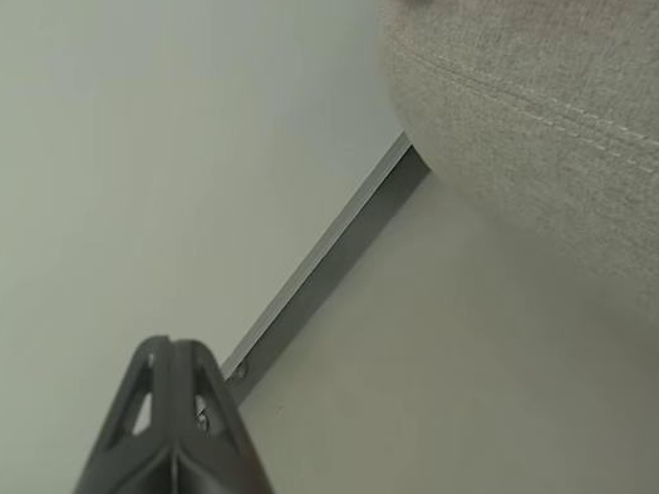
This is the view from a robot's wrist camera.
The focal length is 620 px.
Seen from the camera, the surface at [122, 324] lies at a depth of 27.7 in.
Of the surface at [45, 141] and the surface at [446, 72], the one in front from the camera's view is the surface at [446, 72].
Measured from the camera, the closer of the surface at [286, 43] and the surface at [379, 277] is the surface at [286, 43].
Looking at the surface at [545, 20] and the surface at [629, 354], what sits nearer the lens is the surface at [545, 20].
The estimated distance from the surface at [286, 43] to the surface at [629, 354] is 15.9 in.
